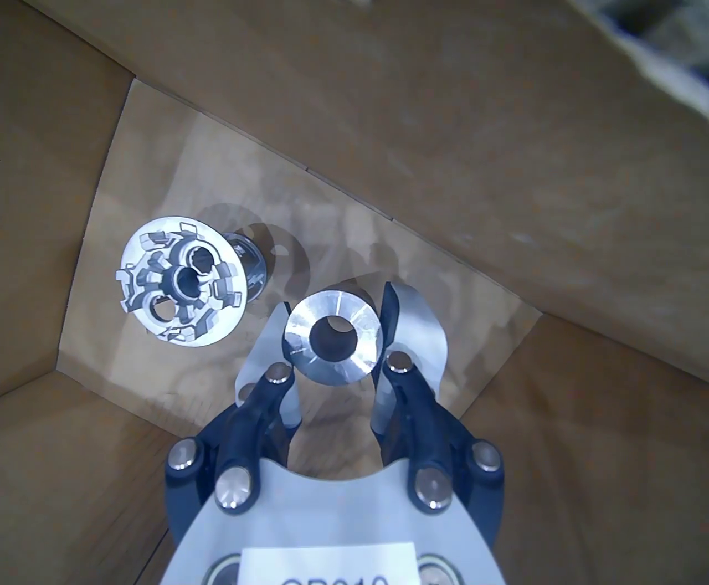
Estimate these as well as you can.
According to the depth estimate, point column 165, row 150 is 16.0 cm from the camera.
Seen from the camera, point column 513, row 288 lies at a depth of 15.6 cm.
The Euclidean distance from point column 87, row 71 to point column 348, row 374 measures 19.6 cm.
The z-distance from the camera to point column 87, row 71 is 12.1 cm.
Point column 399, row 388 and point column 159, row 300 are 11.8 cm apart.
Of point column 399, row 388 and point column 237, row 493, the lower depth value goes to point column 237, row 493.
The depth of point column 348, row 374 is 10.4 cm.
